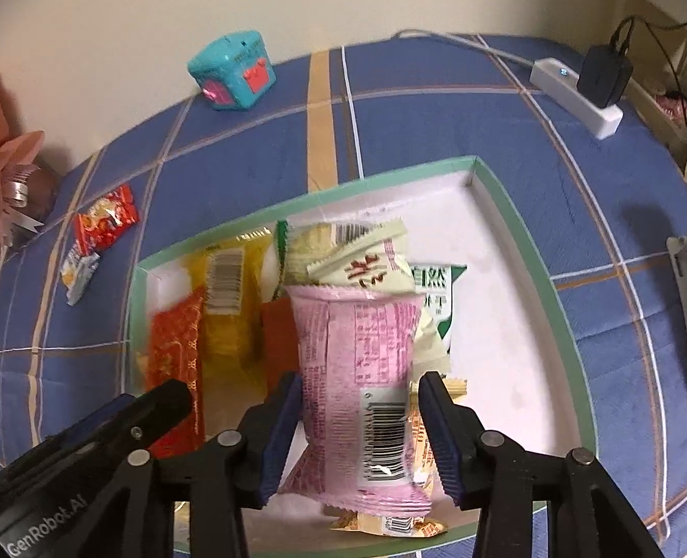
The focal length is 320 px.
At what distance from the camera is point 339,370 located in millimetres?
114

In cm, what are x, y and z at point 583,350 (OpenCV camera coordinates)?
(16.2, 4.6, 16.5)

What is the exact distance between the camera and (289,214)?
22.8 cm

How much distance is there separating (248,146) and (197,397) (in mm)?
251

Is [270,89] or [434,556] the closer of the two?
[434,556]

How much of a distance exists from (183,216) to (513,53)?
18.06 inches

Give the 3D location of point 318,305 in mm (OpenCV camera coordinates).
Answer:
(-9, 10, 121)

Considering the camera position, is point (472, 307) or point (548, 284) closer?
point (548, 284)

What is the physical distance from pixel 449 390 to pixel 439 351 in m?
0.024

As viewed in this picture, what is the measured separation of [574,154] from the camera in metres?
0.225

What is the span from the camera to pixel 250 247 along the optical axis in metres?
0.212

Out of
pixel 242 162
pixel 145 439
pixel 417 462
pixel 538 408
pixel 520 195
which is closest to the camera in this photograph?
pixel 145 439

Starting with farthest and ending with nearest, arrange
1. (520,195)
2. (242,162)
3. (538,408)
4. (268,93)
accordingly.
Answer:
1. (268,93)
2. (242,162)
3. (520,195)
4. (538,408)

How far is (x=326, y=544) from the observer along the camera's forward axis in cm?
14.0

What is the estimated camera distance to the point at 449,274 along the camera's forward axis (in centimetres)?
17.8

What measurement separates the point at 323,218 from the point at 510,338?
0.157 m

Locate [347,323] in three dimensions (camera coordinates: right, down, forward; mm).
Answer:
(1, 17, 117)

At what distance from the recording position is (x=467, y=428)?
0.078 meters

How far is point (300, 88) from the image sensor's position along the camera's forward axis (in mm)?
327

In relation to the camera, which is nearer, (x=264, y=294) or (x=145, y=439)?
(x=145, y=439)

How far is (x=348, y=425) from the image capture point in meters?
0.110

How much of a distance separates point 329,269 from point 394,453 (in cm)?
10.4
